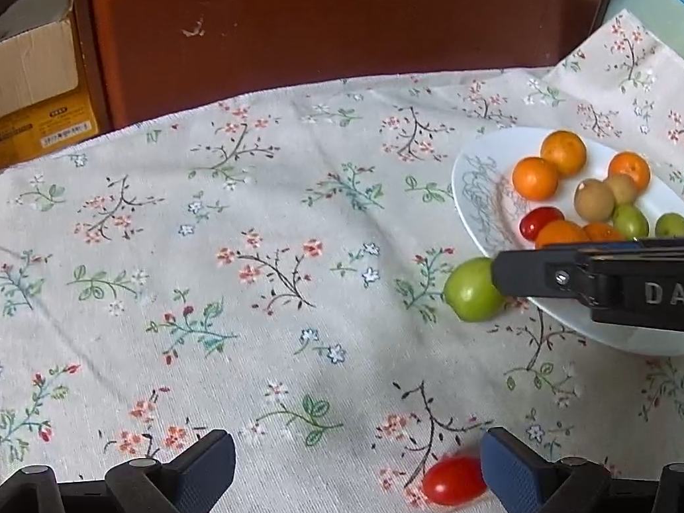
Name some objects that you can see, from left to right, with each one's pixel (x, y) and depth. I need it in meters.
- red cherry tomato: [455, 480], 0.178 m
- red cherry tomato: [530, 225], 0.262 m
- small orange fruit: [534, 178], 0.284 m
- small orange fruit: [561, 232], 0.241 m
- small orange fruit: [565, 149], 0.302 m
- brown round fruit: [594, 201], 0.282 m
- small orange fruit: [599, 232], 0.252 m
- brown round fruit: [624, 188], 0.290 m
- small orange fruit: [630, 164], 0.304 m

